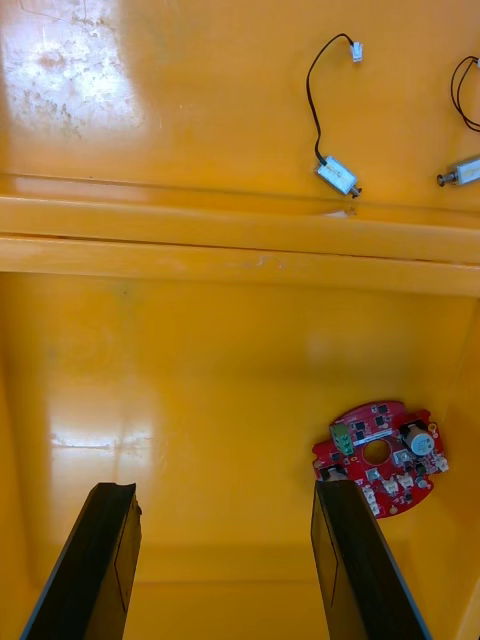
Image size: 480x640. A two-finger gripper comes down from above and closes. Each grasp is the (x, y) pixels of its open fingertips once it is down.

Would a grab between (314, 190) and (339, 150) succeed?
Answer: Yes

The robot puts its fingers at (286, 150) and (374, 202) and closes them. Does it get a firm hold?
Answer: Yes

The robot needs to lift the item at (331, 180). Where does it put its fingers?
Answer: [[292, 160], [371, 190]]

